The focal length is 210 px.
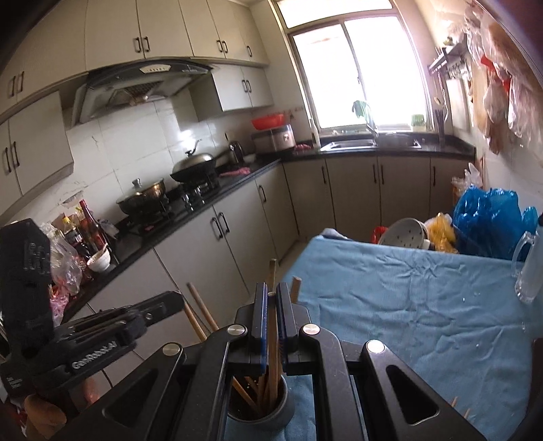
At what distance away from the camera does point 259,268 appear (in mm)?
1437

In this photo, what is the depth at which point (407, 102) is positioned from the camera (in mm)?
1204

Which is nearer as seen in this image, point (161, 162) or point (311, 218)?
point (161, 162)

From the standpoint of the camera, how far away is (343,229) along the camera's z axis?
157.7cm

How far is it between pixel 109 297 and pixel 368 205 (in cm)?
158.9

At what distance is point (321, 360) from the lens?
6.0cm

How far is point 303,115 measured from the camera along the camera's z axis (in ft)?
5.68

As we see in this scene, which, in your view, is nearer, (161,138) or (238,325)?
(238,325)

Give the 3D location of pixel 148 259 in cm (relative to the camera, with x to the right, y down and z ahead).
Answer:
(-50.4, 10.6, 78.0)

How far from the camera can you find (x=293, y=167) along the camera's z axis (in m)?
1.51

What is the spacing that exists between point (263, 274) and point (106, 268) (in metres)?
1.05

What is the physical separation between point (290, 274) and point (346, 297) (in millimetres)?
150

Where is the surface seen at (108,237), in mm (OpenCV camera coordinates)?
(-874, 20, 902)

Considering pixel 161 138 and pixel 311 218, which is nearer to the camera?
pixel 161 138

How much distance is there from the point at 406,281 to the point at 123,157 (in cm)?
151.8

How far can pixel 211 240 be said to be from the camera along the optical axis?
1068 mm

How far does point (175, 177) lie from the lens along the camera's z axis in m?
1.18
